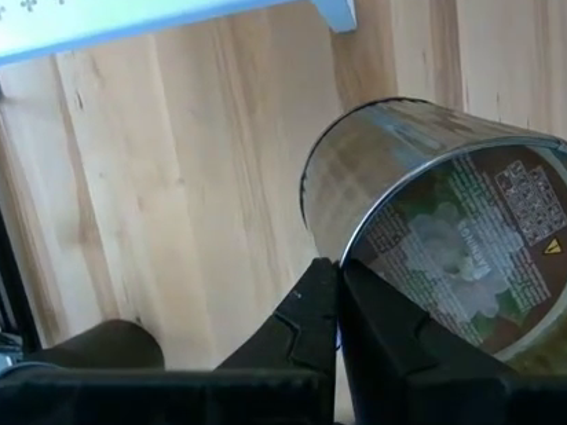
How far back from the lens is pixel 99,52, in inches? 14.1 in
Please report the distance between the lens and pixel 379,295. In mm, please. 84 mm
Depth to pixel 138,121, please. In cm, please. 36.5 cm
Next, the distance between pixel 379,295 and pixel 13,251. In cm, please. 43.4 cm
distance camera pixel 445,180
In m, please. 0.123 m
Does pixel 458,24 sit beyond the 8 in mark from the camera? yes
